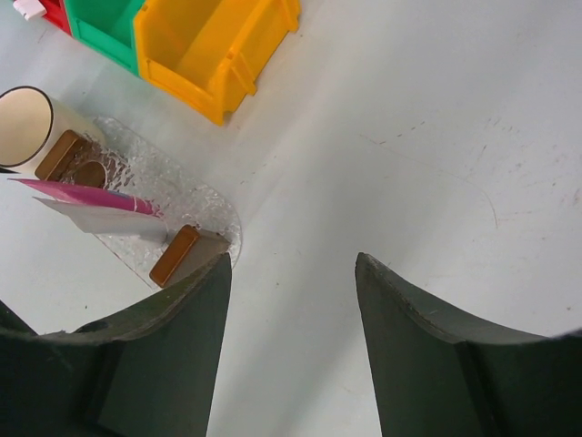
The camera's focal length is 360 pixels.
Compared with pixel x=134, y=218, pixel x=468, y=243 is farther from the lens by 0.05 m.
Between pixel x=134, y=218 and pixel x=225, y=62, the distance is 0.17 m.
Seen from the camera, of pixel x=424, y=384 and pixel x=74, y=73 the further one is pixel x=74, y=73.
